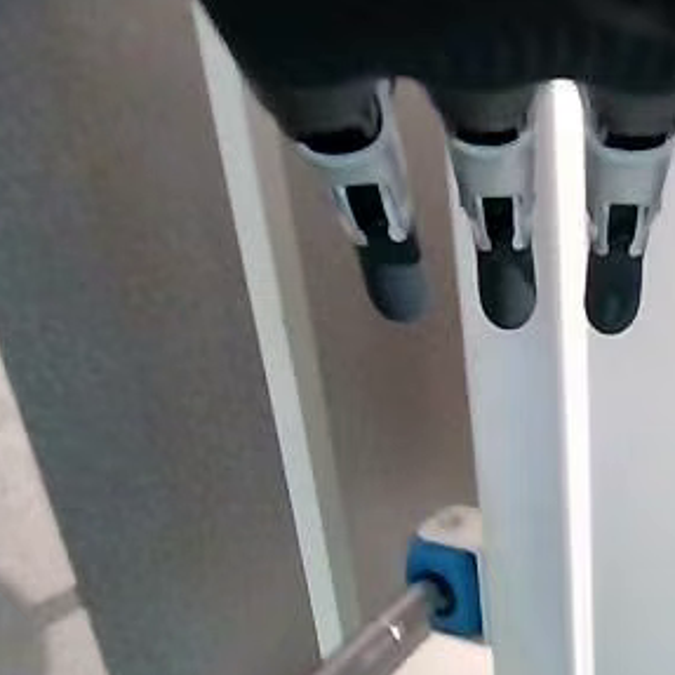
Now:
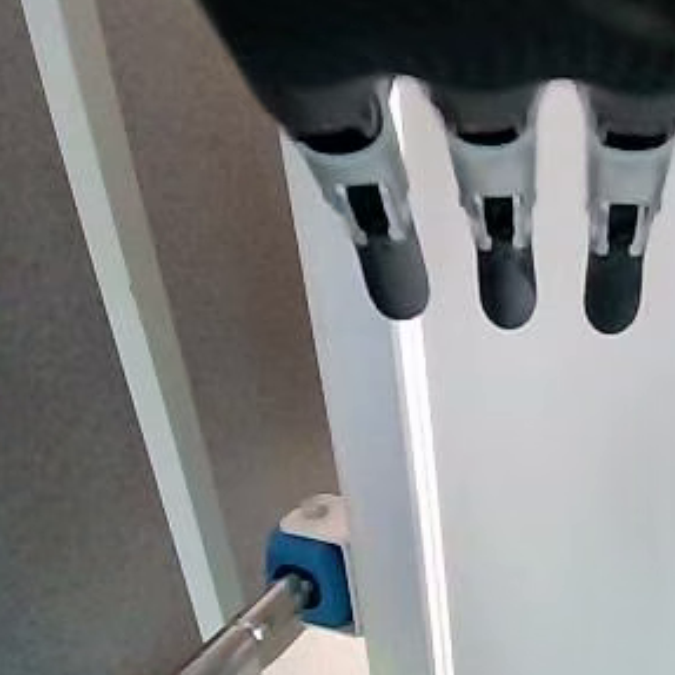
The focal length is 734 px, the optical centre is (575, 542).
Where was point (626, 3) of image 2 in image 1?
on the gripper
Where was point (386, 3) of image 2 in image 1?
on the gripper
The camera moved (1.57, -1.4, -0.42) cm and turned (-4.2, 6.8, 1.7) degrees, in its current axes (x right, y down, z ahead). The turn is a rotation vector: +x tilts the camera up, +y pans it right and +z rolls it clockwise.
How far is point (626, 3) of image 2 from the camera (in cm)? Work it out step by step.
Match in image 1: it moves with the camera, so can't triangulate
Depth ≈ 5.3 cm
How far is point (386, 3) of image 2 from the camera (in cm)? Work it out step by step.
Match in image 1: it moves with the camera, so can't triangulate
Depth ≈ 5.7 cm
